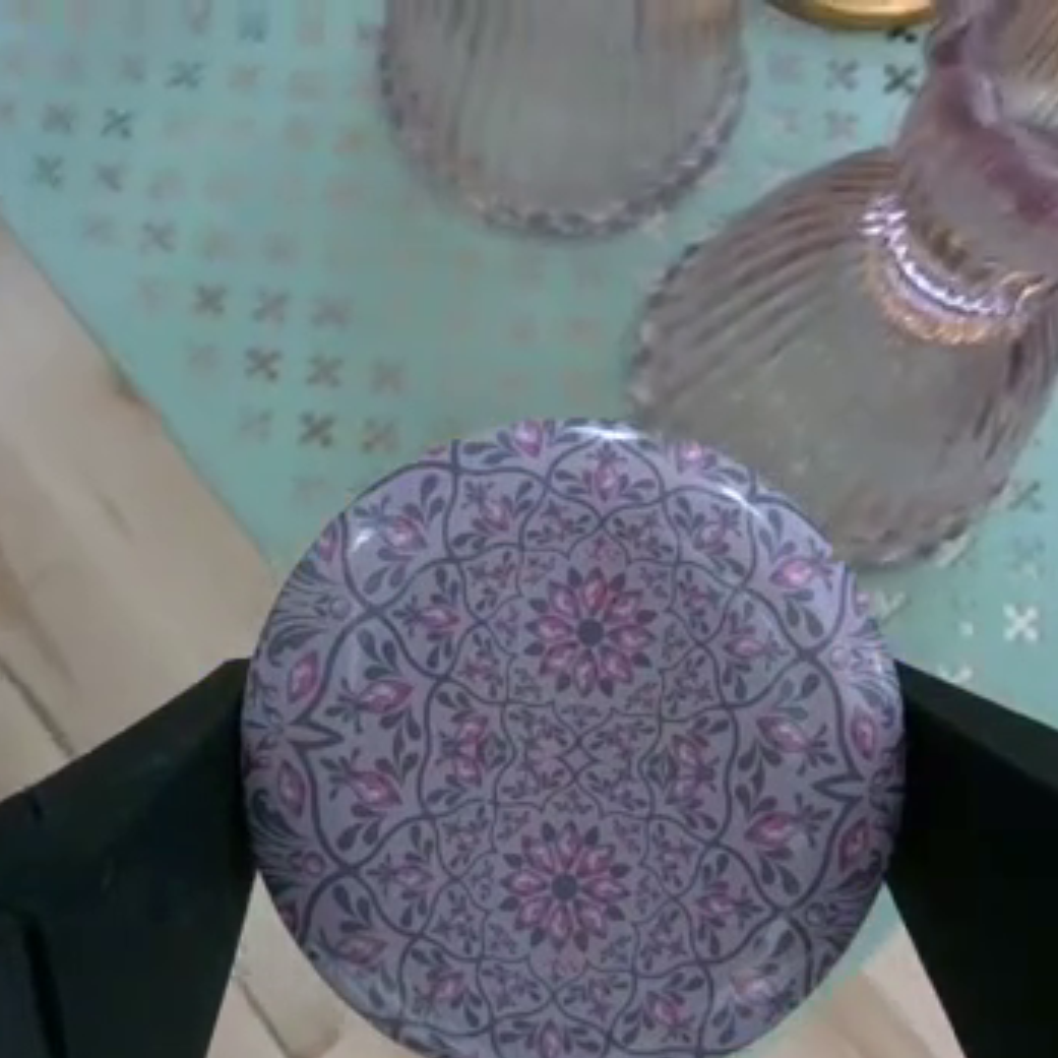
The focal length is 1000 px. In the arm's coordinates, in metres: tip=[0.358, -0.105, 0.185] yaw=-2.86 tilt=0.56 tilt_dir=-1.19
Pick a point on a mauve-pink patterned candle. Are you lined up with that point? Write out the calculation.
Mauve-pink patterned candle: pixel (577, 748)
Where the gripper would land: (580, 712)
Offset right in the image ~ -0.001 m
Offset up in the image ~ -0.004 m
Image right, in the arm's axes = (cos(yaw), sin(yaw)) = (cos(-2.86), sin(-2.86)) = (-0.961, -0.278)
Image up, in the arm's axes = (-sin(yaw), cos(yaw)) = (0.278, -0.961)
Move = offset right * image right + offset up * image up = -0.001 * (-0.961, -0.278) + (-0.004) * (0.278, -0.961) = (0.000, 0.004) m
Goal = tip + move = (0.358, -0.105) + (0.000, 0.004) = (0.358, -0.101) m
Distance to move = sqrt(0.000**2 + 0.004**2) = 0.004 m
Lined up (within 0.02 m)? 0.004 < 0.02, so yes
